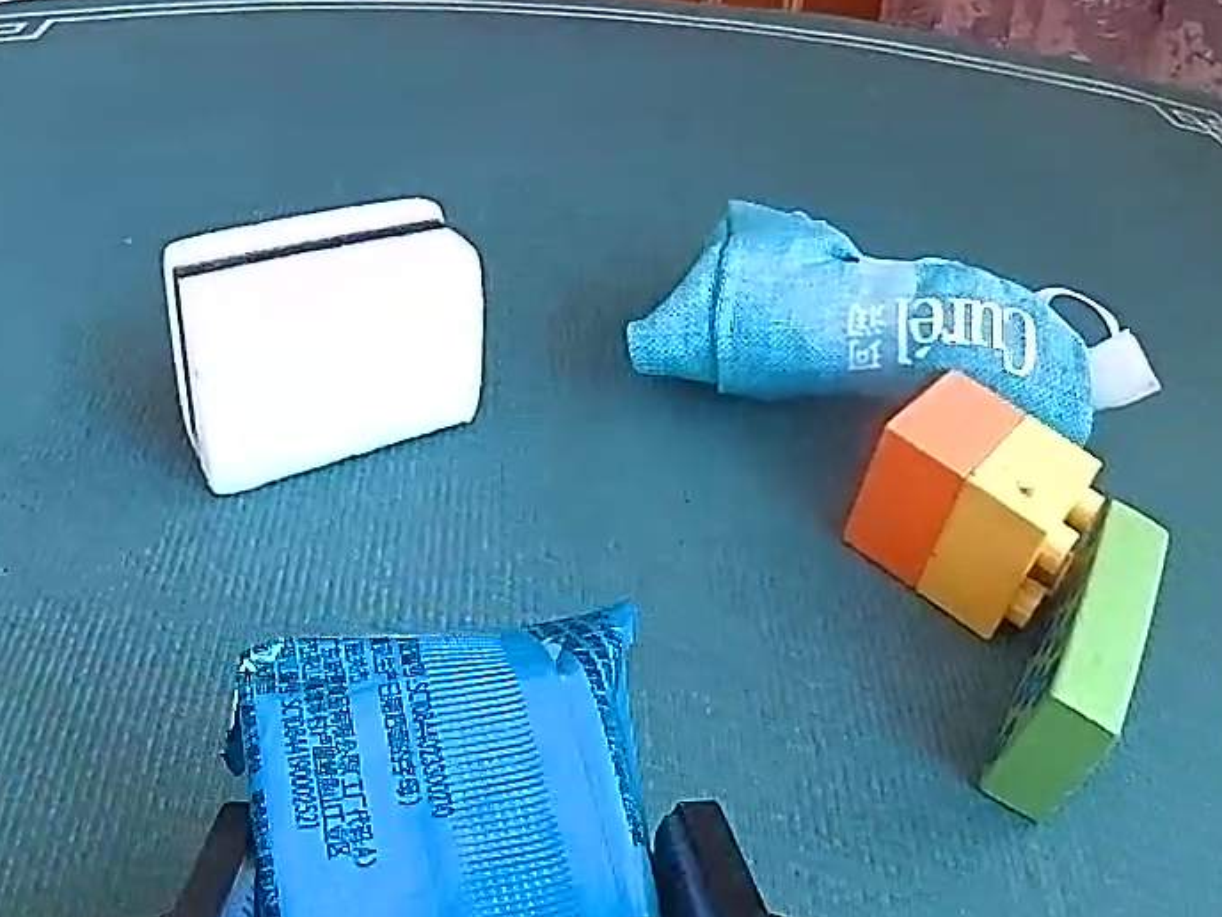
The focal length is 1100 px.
Q1. How far do you reckon the green block @ <1086, 665> is from the blue cloth pouch @ <864, 334>? (Unit: centimeters) No need to be exact. Don't use digits.
A1. Nine centimetres.

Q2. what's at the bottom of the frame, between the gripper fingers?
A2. a blue plastic packet with printed text

Q3. How far does the camera sit from the white box @ <322, 343>? (Unit: centimeters) No need to be exact. Don't use digits.
A3. Twenty centimetres.

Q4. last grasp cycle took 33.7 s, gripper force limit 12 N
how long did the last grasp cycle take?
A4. 33.7 s

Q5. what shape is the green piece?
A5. flat rectangular block

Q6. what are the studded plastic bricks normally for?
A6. They're toy bricks that kids snap together to build things.

